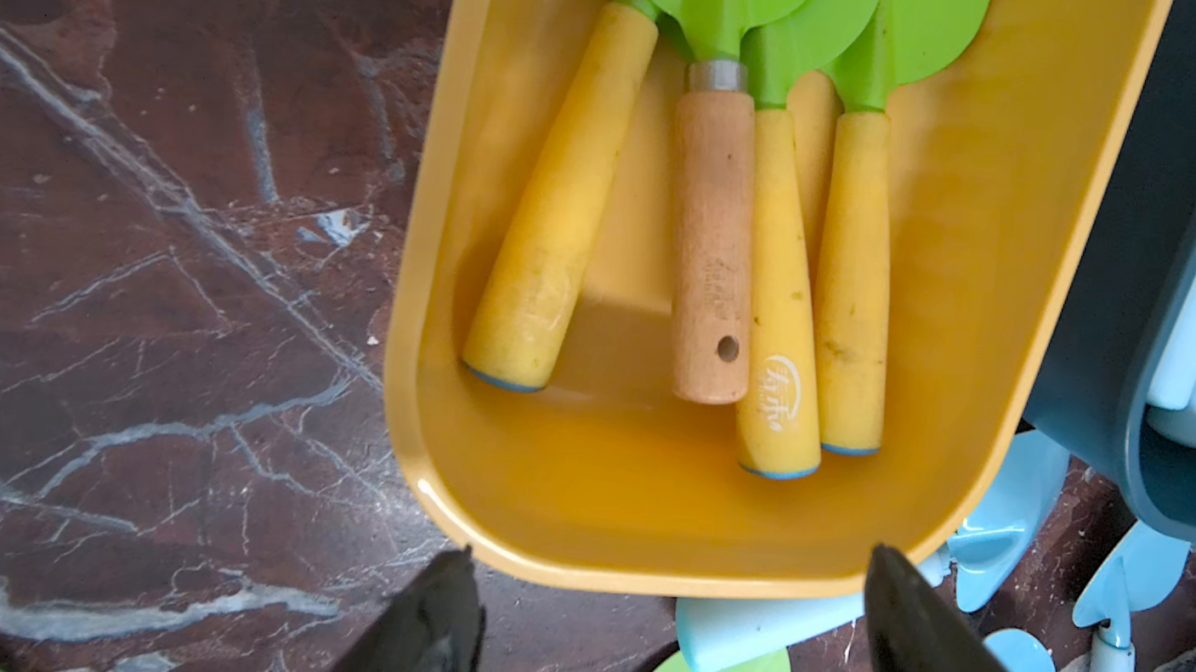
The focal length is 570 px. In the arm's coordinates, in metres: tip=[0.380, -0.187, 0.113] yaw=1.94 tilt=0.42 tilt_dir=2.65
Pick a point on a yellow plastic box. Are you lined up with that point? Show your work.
Yellow plastic box: at (588, 482)
Where the gripper would land: (573, 364)
Gap right in the picture ≈ -0.002 m
Gap up in the picture ≈ -0.020 m
Picture right, in the arm's axes = (cos(yaw), sin(yaw)) = (cos(1.94), sin(1.94)) = (-0.361, 0.933)
Picture up, in the arm's axes = (-sin(yaw), cos(yaw)) = (-0.933, -0.361)
Move = gap right × picture right + gap up × picture up = -0.002 × (-0.361, 0.933) + (-0.020) × (-0.933, -0.361) = (0.019, 0.005) m
New position = tip + move = (0.380, -0.187) + (0.019, 0.005) = (0.399, -0.182) m
Distance to move = √(0.019² + 0.005²) = 0.01965 m
Lined up (within 0.02 m)? 0.01965 < 0.02, so yes
